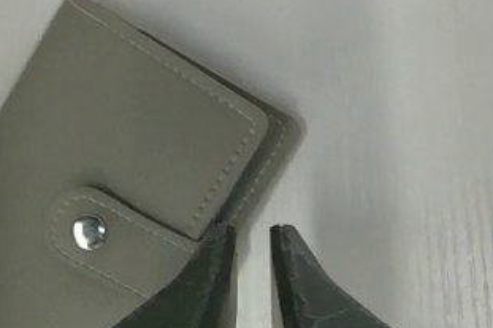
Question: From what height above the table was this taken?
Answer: About 195 mm

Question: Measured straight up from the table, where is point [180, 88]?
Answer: About 18 mm

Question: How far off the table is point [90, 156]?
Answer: About 18 mm

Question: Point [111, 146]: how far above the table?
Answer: About 18 mm

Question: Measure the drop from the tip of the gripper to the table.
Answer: About 48 mm

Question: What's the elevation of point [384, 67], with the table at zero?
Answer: About 0 mm

